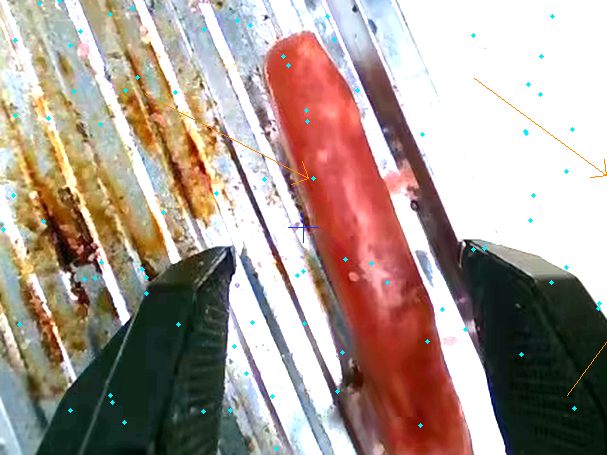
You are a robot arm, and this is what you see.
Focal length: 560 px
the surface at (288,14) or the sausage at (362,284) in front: sausage at (362,284)
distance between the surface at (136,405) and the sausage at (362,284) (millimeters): 55
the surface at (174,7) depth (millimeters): 133
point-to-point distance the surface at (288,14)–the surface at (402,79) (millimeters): 33
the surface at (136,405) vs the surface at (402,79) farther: surface at (402,79)
